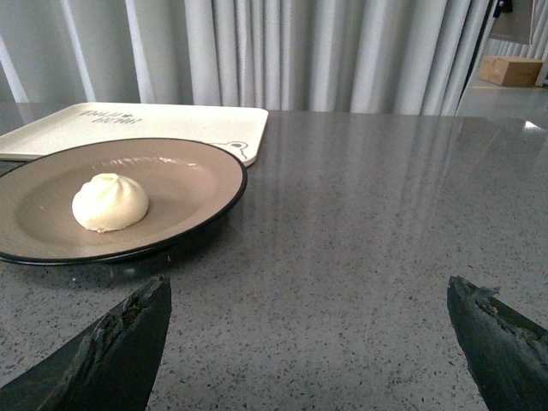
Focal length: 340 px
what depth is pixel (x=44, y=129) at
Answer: 571 mm
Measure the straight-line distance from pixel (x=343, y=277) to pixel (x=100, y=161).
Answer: 284 mm
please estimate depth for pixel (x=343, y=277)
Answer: 270 mm
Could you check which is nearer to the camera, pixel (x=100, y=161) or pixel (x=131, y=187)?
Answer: pixel (x=131, y=187)
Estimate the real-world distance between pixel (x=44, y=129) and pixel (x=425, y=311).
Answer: 631 mm
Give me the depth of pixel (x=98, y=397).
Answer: 67 mm
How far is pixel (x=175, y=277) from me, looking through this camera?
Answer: 266 mm
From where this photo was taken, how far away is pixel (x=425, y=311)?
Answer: 240 mm
